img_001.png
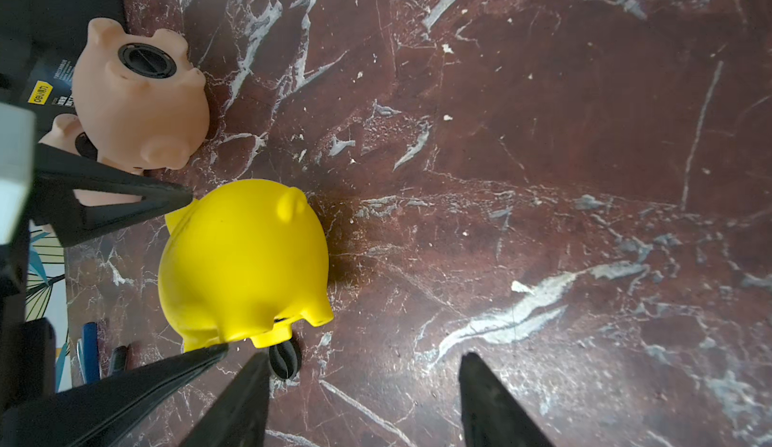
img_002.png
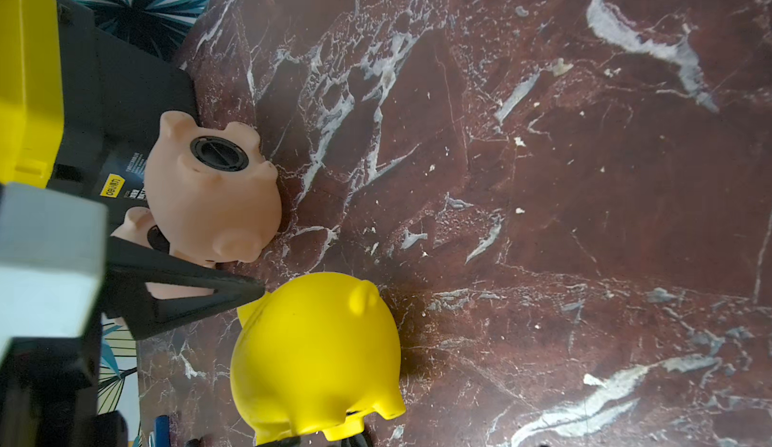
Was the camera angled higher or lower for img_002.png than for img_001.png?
higher
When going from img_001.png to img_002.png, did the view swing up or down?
up
